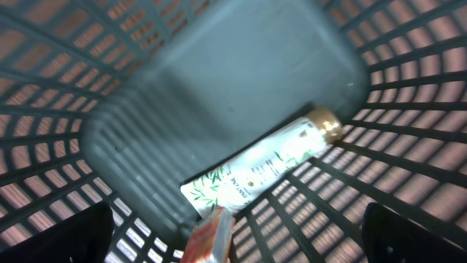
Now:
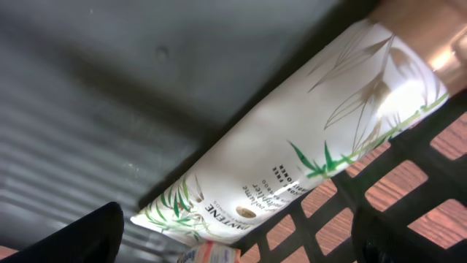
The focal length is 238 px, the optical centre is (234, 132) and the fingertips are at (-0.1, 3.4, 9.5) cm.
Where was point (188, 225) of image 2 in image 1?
[216, 190]
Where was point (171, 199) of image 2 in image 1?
[212, 174]
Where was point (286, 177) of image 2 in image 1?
[271, 164]
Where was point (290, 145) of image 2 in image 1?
[274, 152]
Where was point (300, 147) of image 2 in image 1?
[278, 152]
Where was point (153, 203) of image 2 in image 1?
[199, 177]
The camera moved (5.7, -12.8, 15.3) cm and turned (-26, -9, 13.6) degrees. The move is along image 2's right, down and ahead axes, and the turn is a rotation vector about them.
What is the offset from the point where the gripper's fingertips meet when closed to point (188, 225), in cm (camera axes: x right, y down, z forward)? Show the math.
Same point in image 1: (216, 190)
Lens distortion: small
Corrected for the turn = (216, 190) rotated by (26, 9, -13.6) degrees = (255, 79)
Parallax in y = 79 - 225 = -146 px
Pixels from centre = 79 - 132 = -53 px
Depth = (focal length × move down - pixels from centre × move ahead) / parallax = (238 × (-12.8) - (-53) × 15.3) / (-146) = (-3046.4 - (-810.9)) / (-146) = -2235.5 / (-146) = 15.3 cm
Right of the camera = (x - centre x) × depth / focal length = (188 - 234) × 15.3 / 238 = -3.0 cm
Down from the camera = (y - centre y) × depth / focal length = (225 - 132) × 15.3 / 238 = 6.0 cm
From the fingertips = (right, down, depth) - fingertips = (-3.0, 6.0, 15.3) - (-0.1, 3.4, 9.5) = (-2.9, 2.6, 5.8) cm
Would closing now pinch that exact spot? no
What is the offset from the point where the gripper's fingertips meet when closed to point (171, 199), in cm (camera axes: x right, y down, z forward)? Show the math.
Same point in image 1: (212, 174)
Lens distortion: small
Corrected for the turn = (212, 174) rotated by (26, 9, -13.6) degrees = (247, 64)
Parallax in y = 64 - 199 = -135 px
Pixels from centre = 64 - 132 = -68 px
Depth = (focal length × move down - pixels from centre × move ahead) / parallax = (238 × (-12.8) - (-68) × 15.3) / (-135) = (-3046.4 - (-1040.4)) / (-135) = -2006 / (-135) = 14.9 cm
Right of the camera = (x - centre x) × depth / focal length = (171 - 234) × 14.9 / 238 = -3.9 cm
Down from the camera = (y - centre y) × depth / focal length = (199 - 132) × 14.9 / 238 = 4.2 cm
From the fingertips = (right, down, depth) - fingertips = (-3.9, 4.2, 14.9) - (-0.1, 3.4, 9.5) = (-3.8, 0.8, 5.4) cm
Would closing now pinch that exact spot? no
